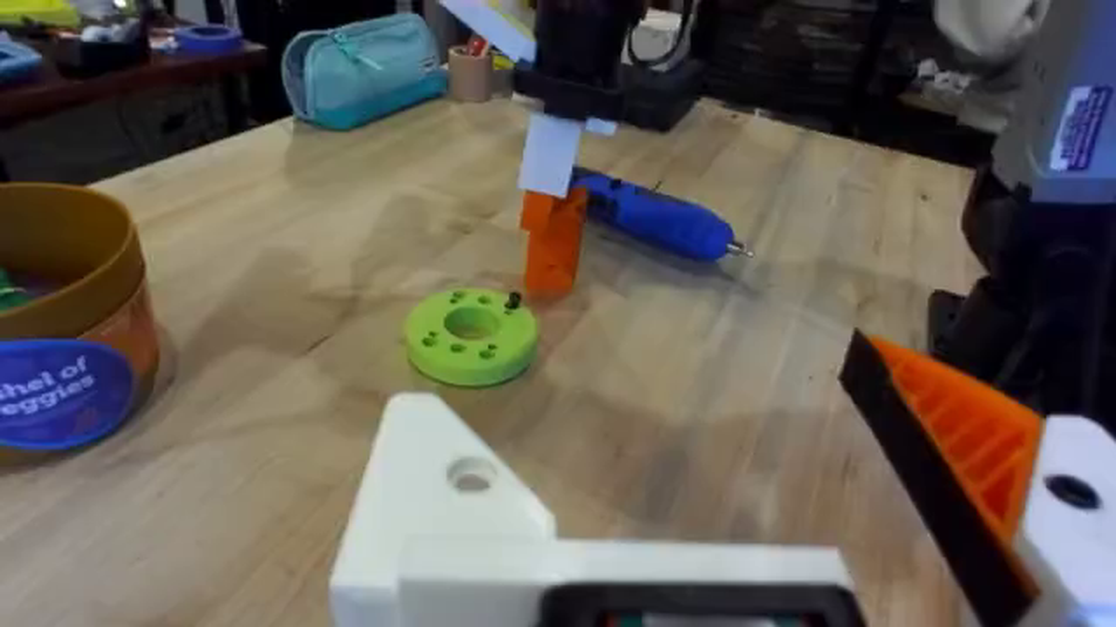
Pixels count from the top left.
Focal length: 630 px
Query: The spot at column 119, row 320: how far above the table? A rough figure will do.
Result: 0.06 m.
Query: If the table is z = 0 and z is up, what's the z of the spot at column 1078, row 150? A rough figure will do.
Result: 0.19 m.
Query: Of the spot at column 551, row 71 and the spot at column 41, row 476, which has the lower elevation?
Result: The spot at column 41, row 476.
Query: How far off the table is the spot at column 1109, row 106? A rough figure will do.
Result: 0.21 m.
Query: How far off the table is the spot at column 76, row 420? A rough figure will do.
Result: 0.02 m.
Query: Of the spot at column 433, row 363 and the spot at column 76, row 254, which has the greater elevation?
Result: The spot at column 76, row 254.
